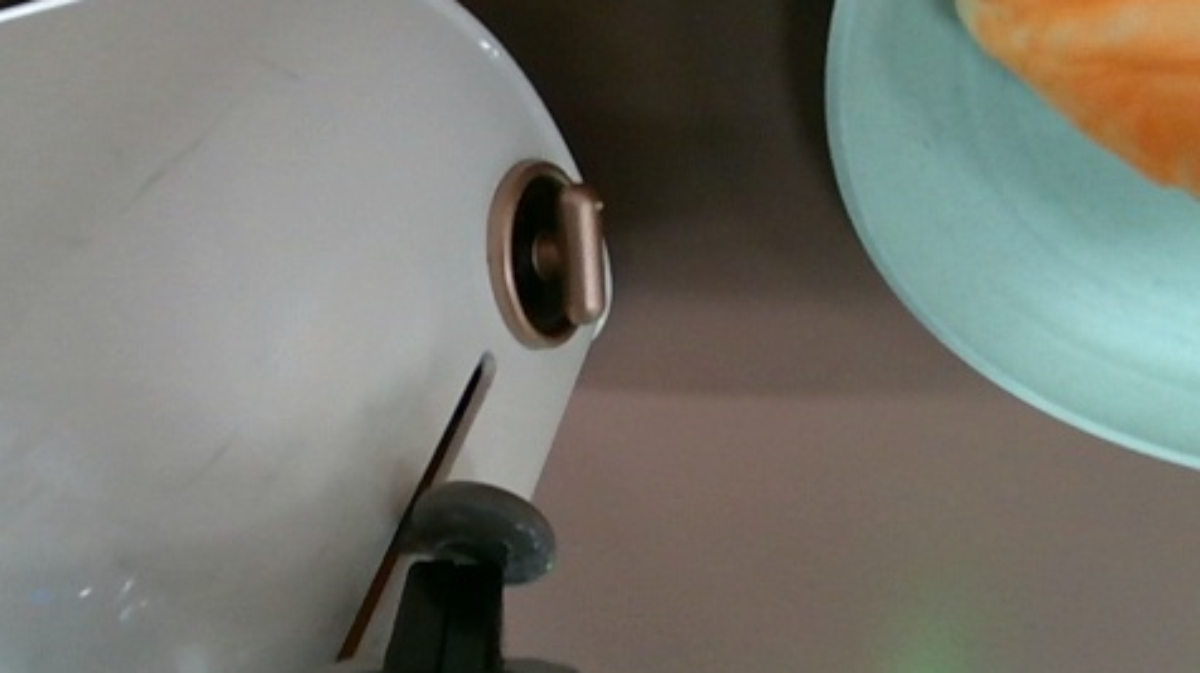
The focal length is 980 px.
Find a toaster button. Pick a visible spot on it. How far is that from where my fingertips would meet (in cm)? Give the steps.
Where the fingertips would meet: pixel (464, 595), depth ≈ 15.5 cm
Toaster button: pixel (485, 533), depth ≈ 14.8 cm
Forward = object depth - fingertip depth = 14.8 - 15.5 = -0.7 cm
Right of the fingertips ≈ 0.4 cm
Down from the fingertips ≈ -1.2 cm
Straight-line distance = √(forward² + right² + down²) = √((-0.7)² + 0.4² + (-1.2)²) = 1.4 cm
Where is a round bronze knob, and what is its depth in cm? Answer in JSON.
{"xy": [548, 253], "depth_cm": 20.2}
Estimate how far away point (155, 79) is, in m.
0.180
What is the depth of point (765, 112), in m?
0.213
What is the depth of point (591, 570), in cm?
40.8
